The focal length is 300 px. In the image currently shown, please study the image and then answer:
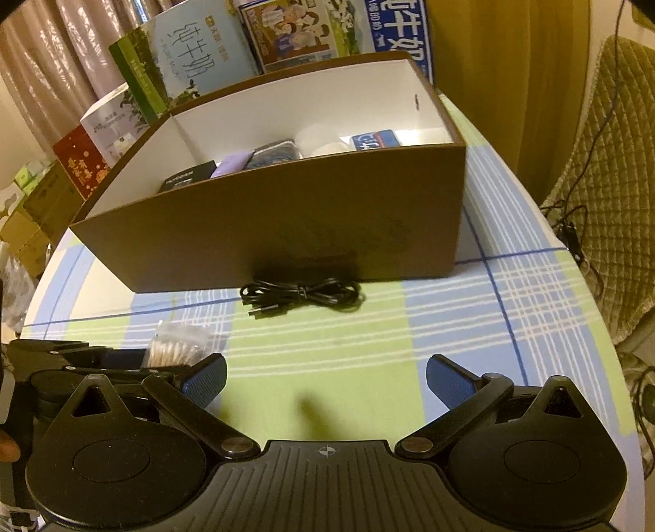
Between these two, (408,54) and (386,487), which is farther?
(408,54)

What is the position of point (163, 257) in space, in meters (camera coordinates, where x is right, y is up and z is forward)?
(-0.145, 0.023, 0.245)

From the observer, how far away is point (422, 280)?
0.24 m

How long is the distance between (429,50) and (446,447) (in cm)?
52.7

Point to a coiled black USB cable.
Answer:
(301, 297)

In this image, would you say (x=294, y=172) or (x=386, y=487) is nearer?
(x=386, y=487)

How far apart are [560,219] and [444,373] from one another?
2.287 feet

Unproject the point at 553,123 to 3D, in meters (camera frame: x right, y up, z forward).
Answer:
(0.581, 0.410, 0.542)

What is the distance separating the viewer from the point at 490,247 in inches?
9.48

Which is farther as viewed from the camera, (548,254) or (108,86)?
(108,86)

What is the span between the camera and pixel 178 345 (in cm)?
24.8

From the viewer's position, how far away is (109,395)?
6.4 centimetres

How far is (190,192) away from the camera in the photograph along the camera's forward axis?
18.1cm

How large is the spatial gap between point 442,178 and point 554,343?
0.15 meters

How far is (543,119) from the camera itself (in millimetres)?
538

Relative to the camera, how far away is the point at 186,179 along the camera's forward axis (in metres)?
0.34

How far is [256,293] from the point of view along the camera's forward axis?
0.838ft

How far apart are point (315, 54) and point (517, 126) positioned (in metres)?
0.51
